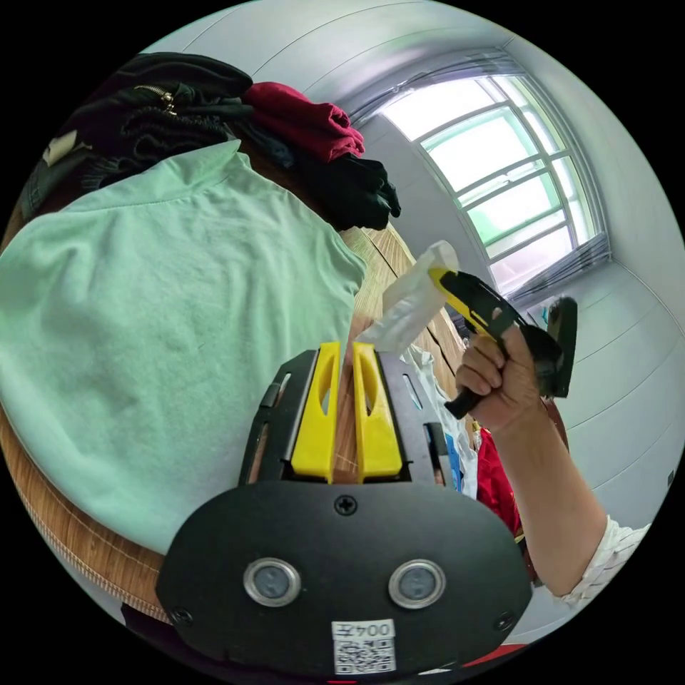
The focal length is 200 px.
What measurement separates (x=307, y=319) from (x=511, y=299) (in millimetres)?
3064

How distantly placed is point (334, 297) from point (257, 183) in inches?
8.54

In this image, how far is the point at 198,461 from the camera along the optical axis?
97 mm

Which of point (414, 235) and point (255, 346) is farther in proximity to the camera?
point (414, 235)

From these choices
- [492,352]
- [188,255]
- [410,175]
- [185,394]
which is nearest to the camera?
[185,394]

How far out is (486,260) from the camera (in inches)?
80.09

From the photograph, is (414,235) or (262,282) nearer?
(262,282)

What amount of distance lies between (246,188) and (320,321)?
228 mm

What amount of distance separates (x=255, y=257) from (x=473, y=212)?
2.716m

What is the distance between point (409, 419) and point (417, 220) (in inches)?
99.29

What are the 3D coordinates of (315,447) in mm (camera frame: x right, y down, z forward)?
(-10, 35, 67)

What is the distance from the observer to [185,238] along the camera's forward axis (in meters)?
0.135

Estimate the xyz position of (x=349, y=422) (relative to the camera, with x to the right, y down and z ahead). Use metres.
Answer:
(0.007, 0.088, 0.230)

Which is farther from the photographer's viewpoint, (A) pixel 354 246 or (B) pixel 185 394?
(A) pixel 354 246

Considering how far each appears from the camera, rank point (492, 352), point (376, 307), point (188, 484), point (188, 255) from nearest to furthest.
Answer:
point (188, 484), point (188, 255), point (492, 352), point (376, 307)

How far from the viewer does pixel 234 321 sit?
158 mm

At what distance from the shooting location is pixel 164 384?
0.321 ft

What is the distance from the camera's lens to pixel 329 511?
4.4 centimetres

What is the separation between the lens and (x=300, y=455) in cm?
6.4

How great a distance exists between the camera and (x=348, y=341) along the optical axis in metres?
0.298

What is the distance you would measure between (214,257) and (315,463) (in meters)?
0.193

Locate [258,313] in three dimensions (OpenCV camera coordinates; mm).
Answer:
(-80, -33, 179)

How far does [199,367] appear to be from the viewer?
12.3 cm
